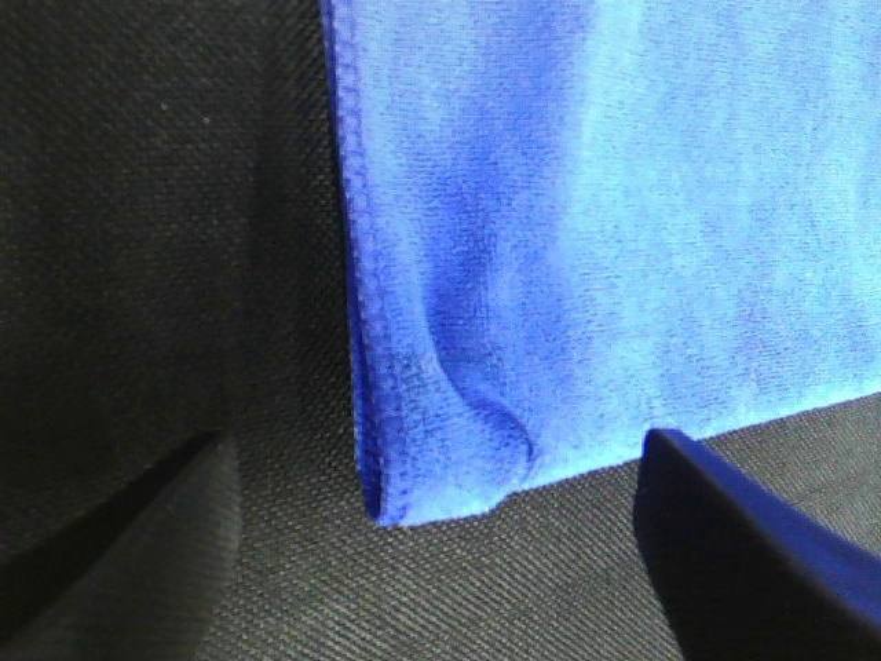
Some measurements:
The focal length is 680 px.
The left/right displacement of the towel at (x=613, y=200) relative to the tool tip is 0.044 m to the right.
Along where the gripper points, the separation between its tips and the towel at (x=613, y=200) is 0.062 m.
